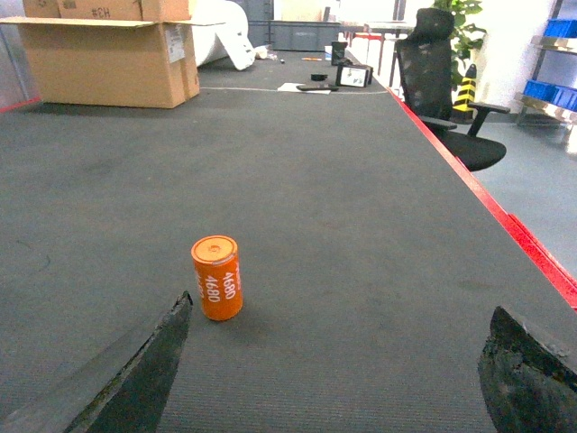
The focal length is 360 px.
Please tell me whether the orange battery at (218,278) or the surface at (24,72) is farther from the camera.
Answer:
surface at (24,72)
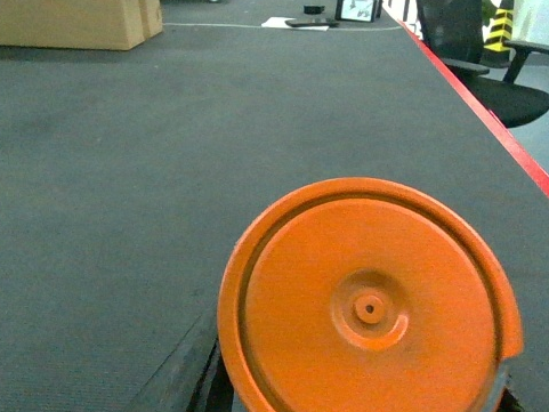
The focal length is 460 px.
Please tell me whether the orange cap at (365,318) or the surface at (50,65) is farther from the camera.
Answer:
surface at (50,65)
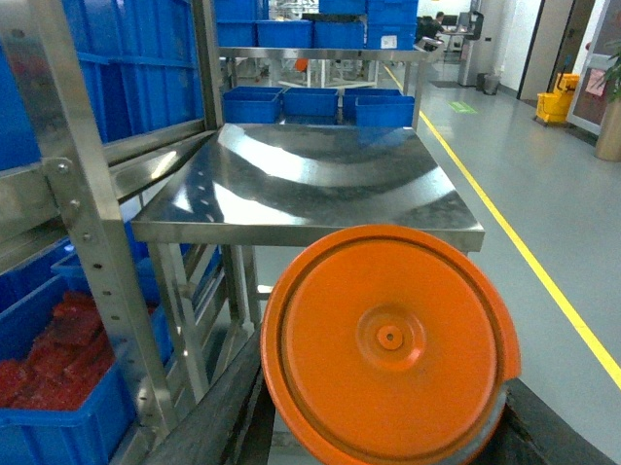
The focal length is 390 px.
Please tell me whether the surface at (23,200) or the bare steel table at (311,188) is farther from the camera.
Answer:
bare steel table at (311,188)
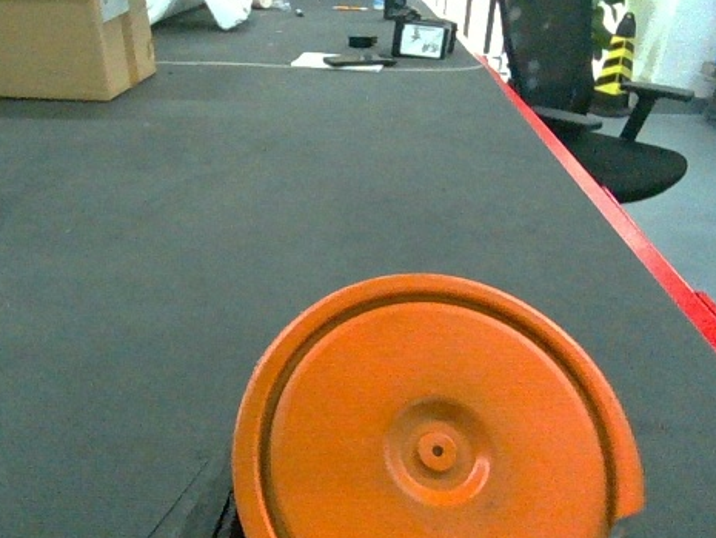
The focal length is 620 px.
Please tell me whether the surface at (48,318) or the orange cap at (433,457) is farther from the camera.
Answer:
surface at (48,318)
